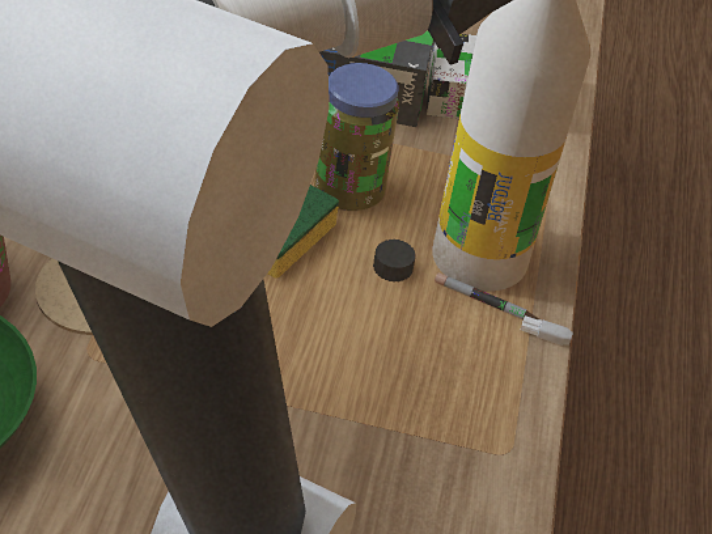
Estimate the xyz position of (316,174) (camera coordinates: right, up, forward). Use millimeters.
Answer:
(-37, 86, 1069)

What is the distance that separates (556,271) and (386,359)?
0.642ft

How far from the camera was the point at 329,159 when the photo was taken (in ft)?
3.383

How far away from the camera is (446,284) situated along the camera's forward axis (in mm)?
1009

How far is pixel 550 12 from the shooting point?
2.744ft

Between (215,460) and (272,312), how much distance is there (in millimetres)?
502

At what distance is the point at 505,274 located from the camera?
100.5 cm

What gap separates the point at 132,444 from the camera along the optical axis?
86.7cm

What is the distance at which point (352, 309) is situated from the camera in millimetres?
985

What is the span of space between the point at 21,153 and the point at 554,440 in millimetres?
681

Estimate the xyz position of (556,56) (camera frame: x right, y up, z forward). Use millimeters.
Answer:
(148, 155, 848)

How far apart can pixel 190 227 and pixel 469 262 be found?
724 mm

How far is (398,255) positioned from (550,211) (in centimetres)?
17.8

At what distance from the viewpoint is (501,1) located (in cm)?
70.6

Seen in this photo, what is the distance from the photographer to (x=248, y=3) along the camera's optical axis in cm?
64.3

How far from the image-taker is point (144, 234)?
11.47 inches

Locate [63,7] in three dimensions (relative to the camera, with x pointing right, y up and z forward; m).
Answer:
(-0.077, 0.068, 0.302)
